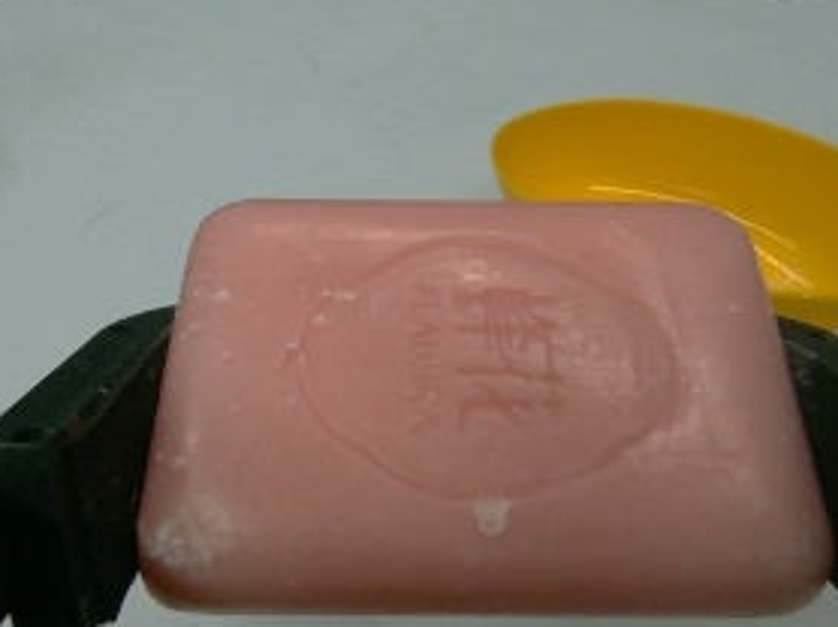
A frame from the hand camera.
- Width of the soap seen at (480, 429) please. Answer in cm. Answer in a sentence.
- Side to side, the width of the soap seen at (480, 429) is about 5 cm.
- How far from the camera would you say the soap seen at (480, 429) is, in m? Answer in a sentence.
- The soap seen at (480, 429) appears at a camera distance of 0.07 m.
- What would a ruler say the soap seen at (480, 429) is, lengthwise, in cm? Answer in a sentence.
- Measured end to end, the soap seen at (480, 429) is approximately 7 cm.
